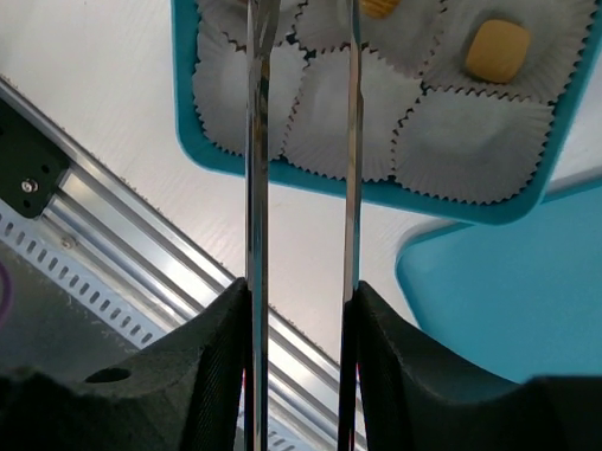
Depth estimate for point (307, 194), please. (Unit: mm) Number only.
302

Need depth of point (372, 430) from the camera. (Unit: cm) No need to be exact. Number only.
9

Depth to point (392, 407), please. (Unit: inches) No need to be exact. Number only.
3

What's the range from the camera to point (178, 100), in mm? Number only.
234

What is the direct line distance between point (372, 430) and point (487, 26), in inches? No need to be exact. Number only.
8

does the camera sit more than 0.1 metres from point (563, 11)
yes

